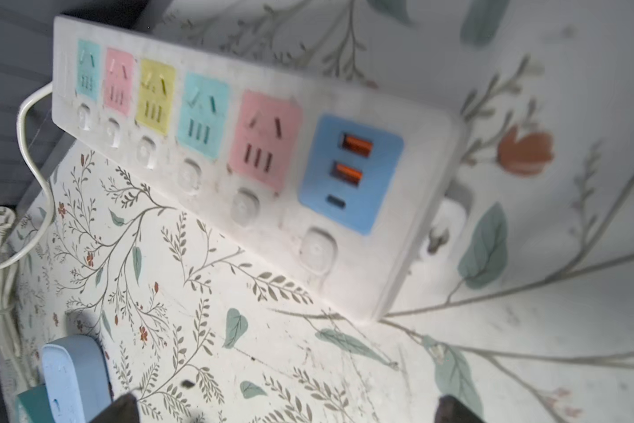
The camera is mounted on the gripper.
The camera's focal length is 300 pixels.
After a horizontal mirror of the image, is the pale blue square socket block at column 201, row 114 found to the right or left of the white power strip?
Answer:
Right.
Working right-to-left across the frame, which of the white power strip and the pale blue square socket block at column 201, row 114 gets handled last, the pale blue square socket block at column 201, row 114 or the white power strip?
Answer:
The pale blue square socket block.
